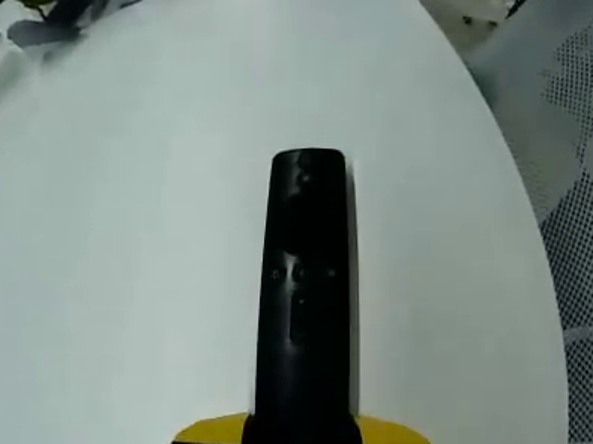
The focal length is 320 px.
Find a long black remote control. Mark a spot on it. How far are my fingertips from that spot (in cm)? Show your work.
Where the fingertips would meet: pixel (300, 382), depth ≈ 12.4 cm
Long black remote control: pixel (301, 423), depth ≈ 10.6 cm
Forward = object depth - fingertip depth = 10.6 - 12.4 = -1.8 cm
Right of the fingertips ≈ 0.0 cm
Down from the fingertips ≈ 0.9 cm
Distance = √(forward² + right² + down²) = √((-1.8)² + 0.0² + 0.9²) = 2.0 cm
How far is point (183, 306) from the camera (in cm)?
14.7
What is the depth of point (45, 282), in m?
0.152
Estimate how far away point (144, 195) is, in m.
0.169
